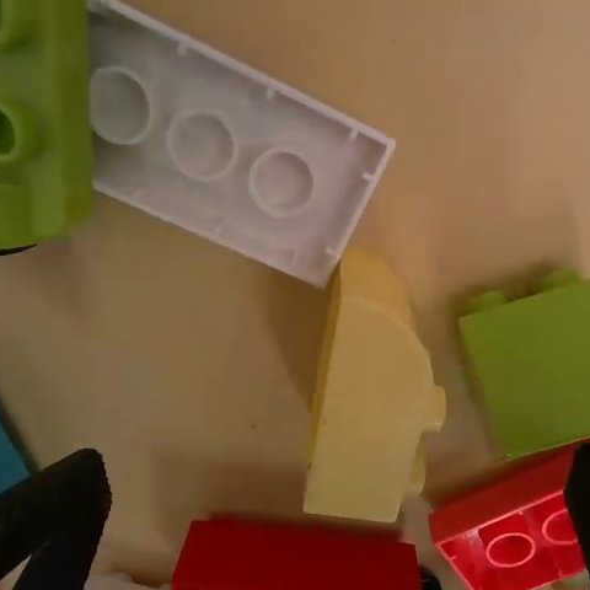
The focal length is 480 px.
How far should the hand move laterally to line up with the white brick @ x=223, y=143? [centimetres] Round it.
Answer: 2 centimeters to the left, roughly.
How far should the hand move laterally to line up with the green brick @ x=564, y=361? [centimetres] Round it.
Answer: 4 centimeters to the right, roughly.
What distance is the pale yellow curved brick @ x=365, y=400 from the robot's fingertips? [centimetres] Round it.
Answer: I'd put it at 2 centimeters.
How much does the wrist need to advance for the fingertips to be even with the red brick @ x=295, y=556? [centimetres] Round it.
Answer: The red brick @ x=295, y=556 is 2 centimeters ahead.
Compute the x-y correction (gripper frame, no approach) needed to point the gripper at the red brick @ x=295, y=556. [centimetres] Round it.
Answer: It's 1 centimeter to the left and 5 centimeters down in the gripper's frame.
